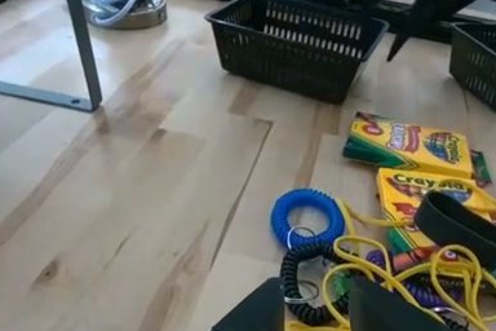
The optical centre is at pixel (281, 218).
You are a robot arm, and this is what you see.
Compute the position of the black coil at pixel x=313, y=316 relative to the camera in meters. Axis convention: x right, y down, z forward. (0.017, 0.051, 0.219)
